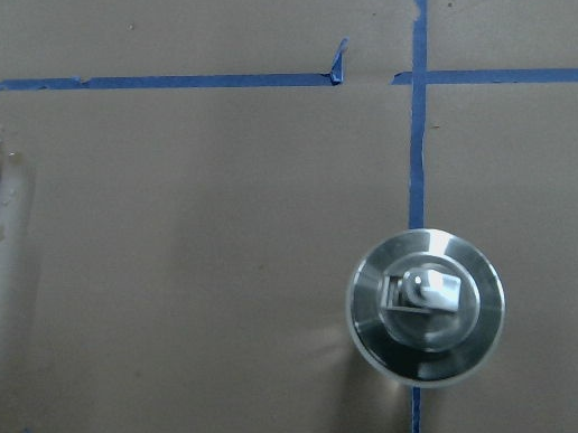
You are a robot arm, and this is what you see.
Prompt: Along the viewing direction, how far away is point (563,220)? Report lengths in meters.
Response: 0.332 meters.

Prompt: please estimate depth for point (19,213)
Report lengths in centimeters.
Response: 39.9 centimeters.

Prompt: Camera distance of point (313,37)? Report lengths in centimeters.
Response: 38.8 centimeters.

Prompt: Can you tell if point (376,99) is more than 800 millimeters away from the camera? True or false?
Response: False.

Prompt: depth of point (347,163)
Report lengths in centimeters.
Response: 36.4 centimeters.

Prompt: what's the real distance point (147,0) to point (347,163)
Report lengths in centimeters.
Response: 21.7 centimeters.

